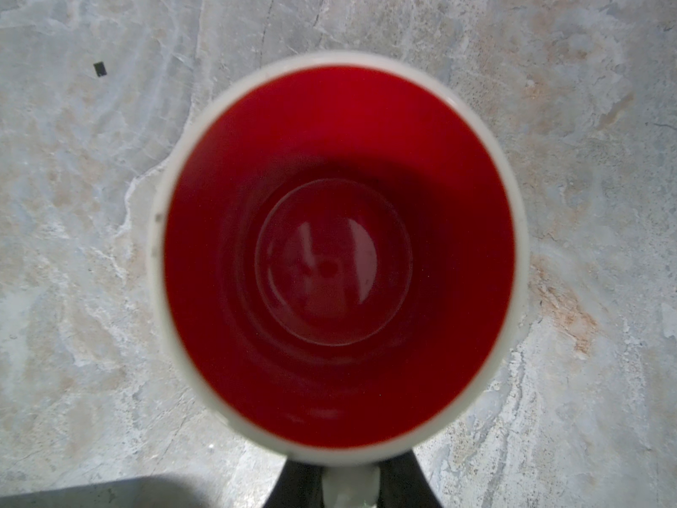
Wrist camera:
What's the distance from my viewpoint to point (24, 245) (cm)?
14.2 centimeters
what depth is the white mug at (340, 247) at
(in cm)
13.3 centimeters
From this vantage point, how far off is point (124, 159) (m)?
0.146 meters
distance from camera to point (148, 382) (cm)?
14.2 centimeters
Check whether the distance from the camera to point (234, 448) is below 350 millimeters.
yes
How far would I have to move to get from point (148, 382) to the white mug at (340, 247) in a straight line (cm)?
11.2 centimeters
